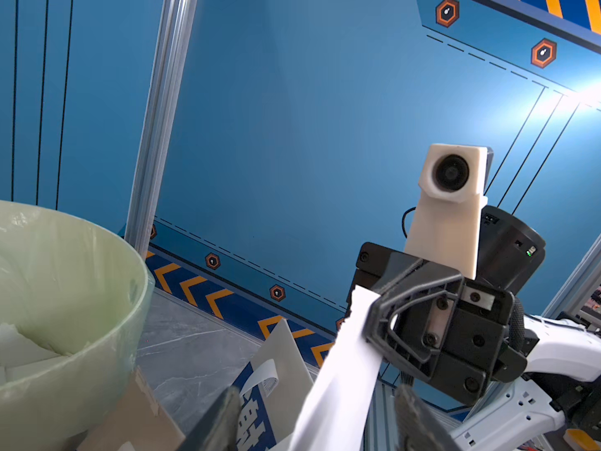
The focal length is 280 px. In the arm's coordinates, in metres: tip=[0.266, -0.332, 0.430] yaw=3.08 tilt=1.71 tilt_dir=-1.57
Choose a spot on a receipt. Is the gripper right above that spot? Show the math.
Receipt: at (339, 387)
Going straight down, the gripper lands at: (304, 434)
Error right in the picture: about 0.012 m
Error up in the picture: about 0.018 m
Picture right, in the arm's axes = (cos(yaw), sin(yaw)) = (cos(3.08), sin(3.08)) = (-0.998, 0.062)
Picture up, in the arm's axes = (-sin(yaw), cos(yaw)) = (-0.062, -0.998)
Move = error right * picture right + error up * picture up = 0.012 * (-0.998, 0.062) + 0.018 * (-0.062, -0.998) = (-0.013, -0.017) m
Target = tip + move = (0.266, -0.332) + (-0.013, -0.017) = (0.253, -0.349) m
Length of the move = sqrt((-0.013)^2 + (-0.017)^2) = 0.021 m
Lined up (within 0.02 m)? 0.021 >= 0.02, so no
